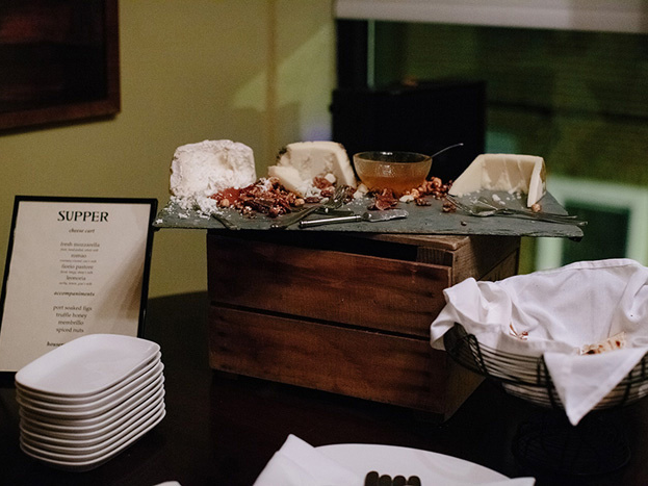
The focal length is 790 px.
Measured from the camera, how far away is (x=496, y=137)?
2988 millimetres

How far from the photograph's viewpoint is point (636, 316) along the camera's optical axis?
1233 millimetres

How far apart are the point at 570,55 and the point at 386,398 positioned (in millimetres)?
1865

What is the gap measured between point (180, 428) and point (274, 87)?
1.58 metres

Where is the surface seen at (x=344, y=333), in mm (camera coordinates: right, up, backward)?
(35, -154, -1346)

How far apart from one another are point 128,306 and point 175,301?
0.43 meters

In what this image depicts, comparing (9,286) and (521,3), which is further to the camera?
(521,3)

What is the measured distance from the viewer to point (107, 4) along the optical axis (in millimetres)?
2012

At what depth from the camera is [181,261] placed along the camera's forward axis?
2451mm

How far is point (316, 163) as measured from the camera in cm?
157

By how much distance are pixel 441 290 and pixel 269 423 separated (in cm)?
36

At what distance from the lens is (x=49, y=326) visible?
1482 millimetres

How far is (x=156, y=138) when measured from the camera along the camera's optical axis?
2.28 m

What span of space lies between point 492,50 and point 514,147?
1.21 ft

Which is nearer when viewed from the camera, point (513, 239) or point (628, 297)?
point (628, 297)

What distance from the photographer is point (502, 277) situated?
58.4 inches

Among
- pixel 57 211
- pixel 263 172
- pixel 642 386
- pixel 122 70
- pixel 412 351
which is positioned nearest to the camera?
pixel 642 386

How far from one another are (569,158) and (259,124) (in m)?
1.12

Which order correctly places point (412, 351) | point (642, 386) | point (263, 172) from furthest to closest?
point (263, 172)
point (412, 351)
point (642, 386)

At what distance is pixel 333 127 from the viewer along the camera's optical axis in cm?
250

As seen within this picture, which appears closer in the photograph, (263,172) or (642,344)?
(642,344)

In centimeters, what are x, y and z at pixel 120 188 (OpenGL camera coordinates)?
(-56, 15, -220)

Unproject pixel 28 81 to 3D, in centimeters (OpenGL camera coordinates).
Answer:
(-69, 38, -187)
